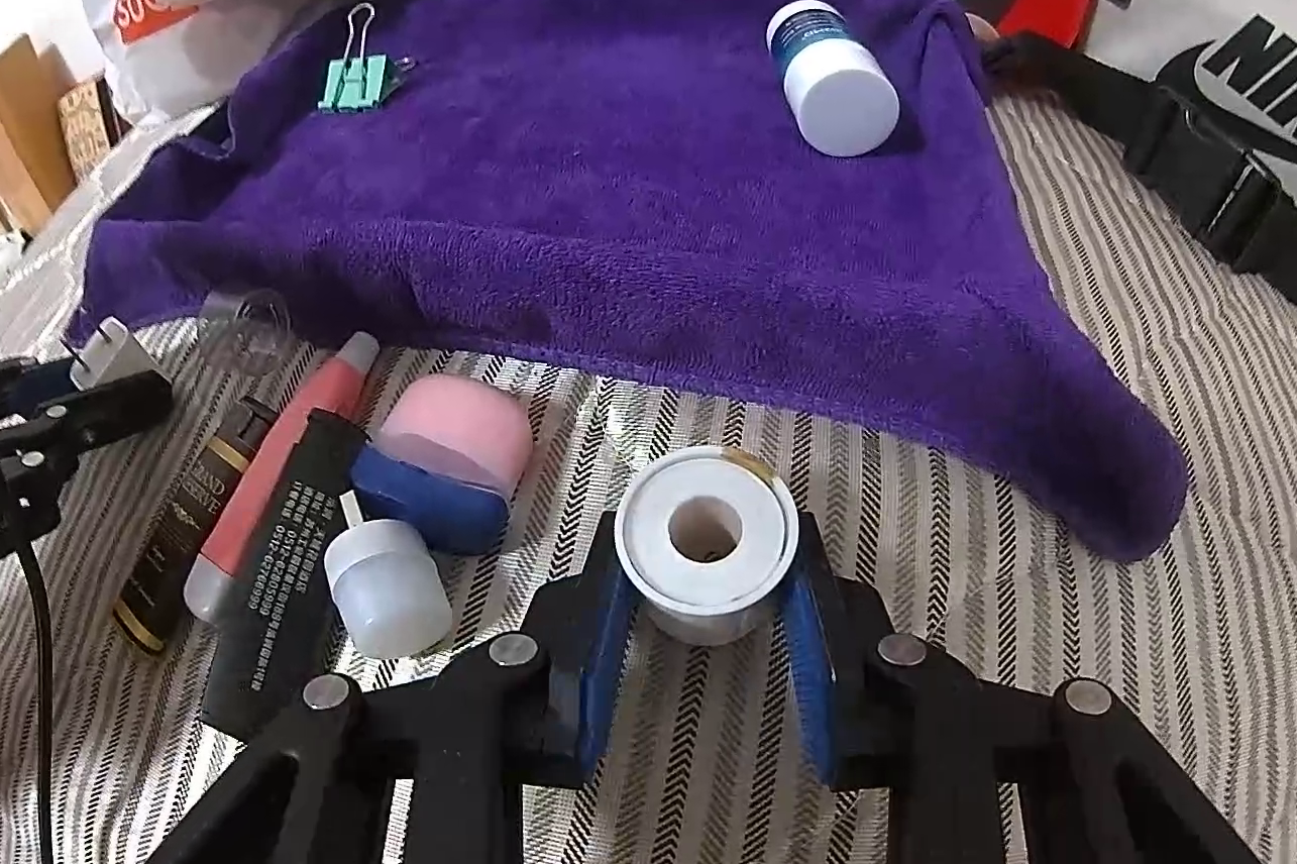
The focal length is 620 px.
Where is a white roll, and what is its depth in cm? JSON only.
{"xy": [708, 524], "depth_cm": 10.5}
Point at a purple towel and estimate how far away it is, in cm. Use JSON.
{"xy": [590, 178], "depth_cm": 19.7}
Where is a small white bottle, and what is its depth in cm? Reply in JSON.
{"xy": [843, 100], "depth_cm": 18.6}
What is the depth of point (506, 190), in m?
0.195
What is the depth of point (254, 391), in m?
0.149
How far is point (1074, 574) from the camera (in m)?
0.116
